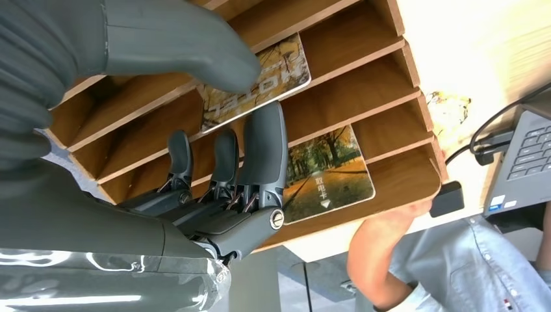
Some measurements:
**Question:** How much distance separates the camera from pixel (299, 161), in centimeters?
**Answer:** 13.1

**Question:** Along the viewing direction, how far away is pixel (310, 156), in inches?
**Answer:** 5.1

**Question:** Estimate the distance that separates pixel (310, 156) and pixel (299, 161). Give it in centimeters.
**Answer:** 0.5

